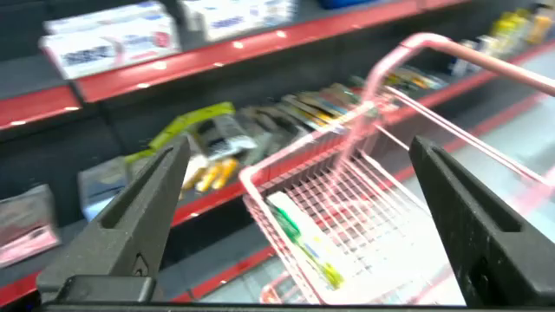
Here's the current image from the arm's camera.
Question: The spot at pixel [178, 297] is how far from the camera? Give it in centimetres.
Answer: ~99.0 cm

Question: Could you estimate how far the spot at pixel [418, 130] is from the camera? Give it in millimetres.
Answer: ~1355 mm

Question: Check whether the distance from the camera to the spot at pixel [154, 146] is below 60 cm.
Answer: no

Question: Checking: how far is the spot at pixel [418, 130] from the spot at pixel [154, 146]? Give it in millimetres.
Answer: ~1166 mm

